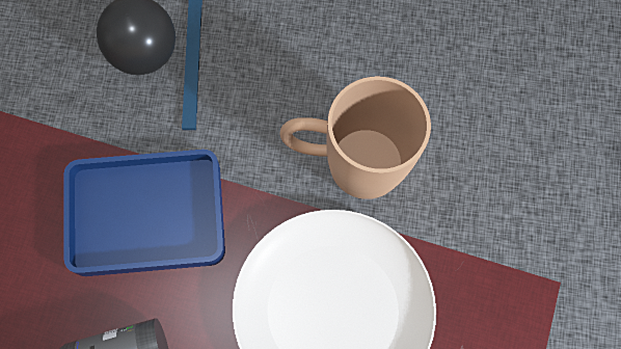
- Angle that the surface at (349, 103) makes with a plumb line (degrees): 2
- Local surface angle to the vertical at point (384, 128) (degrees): 8
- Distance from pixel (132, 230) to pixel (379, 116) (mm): 229
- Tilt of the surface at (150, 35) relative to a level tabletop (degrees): 43
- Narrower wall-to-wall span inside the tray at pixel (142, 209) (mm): 88
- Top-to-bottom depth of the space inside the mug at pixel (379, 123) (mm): 89
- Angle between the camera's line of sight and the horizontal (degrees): 72
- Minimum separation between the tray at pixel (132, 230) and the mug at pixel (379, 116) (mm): 60
